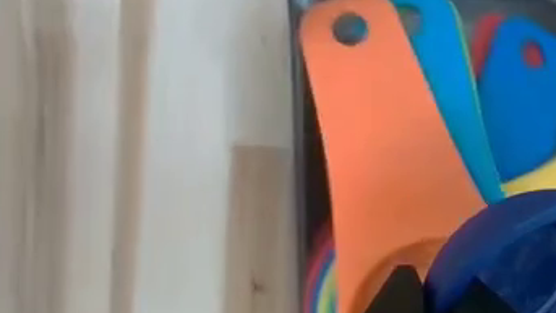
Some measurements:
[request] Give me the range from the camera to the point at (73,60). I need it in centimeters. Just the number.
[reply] 21.4
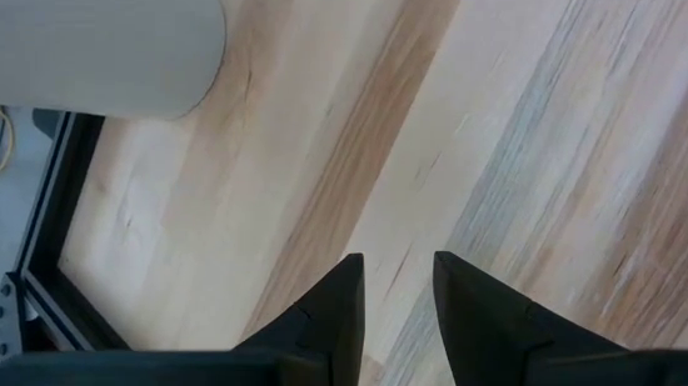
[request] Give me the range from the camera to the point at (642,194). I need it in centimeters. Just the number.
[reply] 14.3
